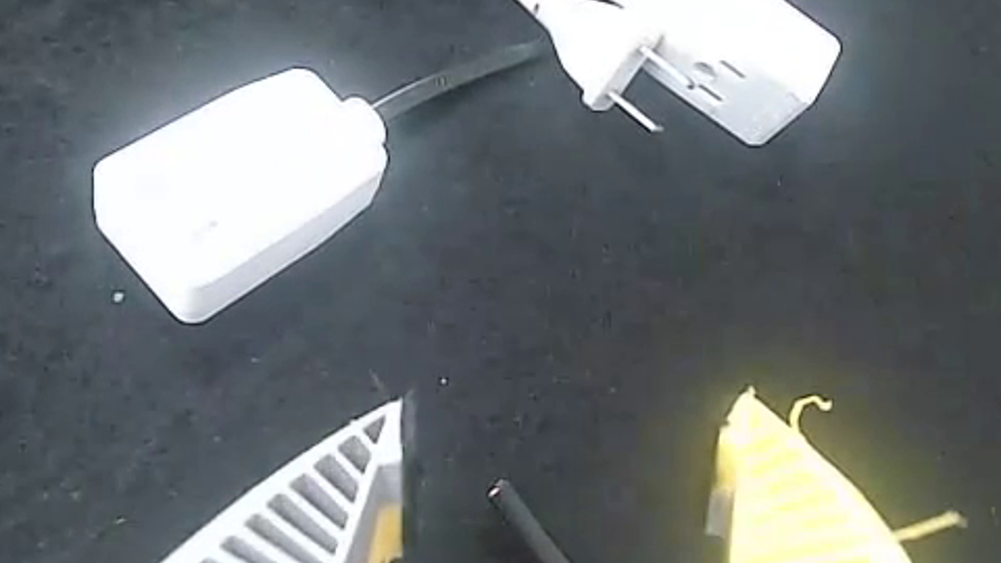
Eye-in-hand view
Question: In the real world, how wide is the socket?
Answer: 33mm

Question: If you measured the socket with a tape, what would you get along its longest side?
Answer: 55mm

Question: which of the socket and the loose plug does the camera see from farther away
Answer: The loose plug

